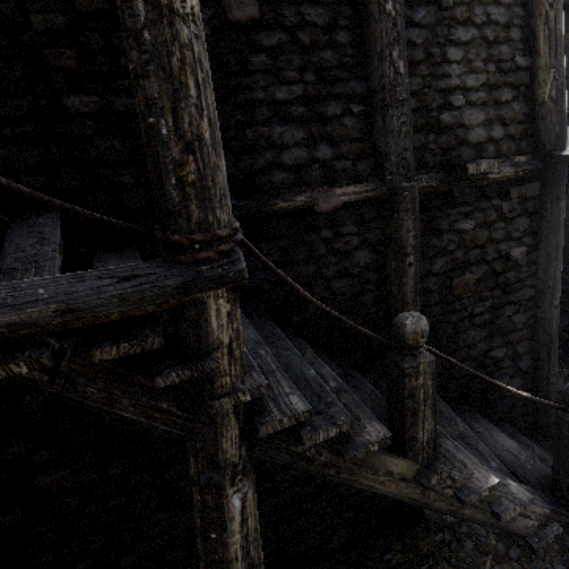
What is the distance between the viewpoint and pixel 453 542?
274 inches

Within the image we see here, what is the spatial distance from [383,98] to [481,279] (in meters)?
2.81

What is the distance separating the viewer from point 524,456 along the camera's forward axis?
5842 mm

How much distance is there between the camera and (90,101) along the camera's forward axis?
4.54 m

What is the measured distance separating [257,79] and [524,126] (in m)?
3.60

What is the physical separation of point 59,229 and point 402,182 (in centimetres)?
351

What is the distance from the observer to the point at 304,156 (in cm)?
534

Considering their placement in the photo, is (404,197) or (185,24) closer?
(185,24)

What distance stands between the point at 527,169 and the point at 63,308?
5.74 metres

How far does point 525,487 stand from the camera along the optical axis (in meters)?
4.98

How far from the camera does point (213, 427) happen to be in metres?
3.32

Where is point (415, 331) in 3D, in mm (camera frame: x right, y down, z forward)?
(988, 346, 3741)

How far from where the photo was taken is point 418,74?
18.0 feet

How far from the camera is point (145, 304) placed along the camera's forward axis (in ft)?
9.68

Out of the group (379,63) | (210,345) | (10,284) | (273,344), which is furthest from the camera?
(379,63)

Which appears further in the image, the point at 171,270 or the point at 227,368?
the point at 227,368

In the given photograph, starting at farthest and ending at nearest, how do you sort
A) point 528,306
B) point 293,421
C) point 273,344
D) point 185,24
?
1. point 528,306
2. point 273,344
3. point 293,421
4. point 185,24

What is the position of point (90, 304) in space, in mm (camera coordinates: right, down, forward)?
(-1022, 95, 2858)

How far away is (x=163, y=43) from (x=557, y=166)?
18.5ft

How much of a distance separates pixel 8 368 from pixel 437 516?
644cm

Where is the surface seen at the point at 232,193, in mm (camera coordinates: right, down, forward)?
(-519, -953, 5206)

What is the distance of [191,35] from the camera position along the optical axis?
2.66 meters

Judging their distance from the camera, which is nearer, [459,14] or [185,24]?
[185,24]
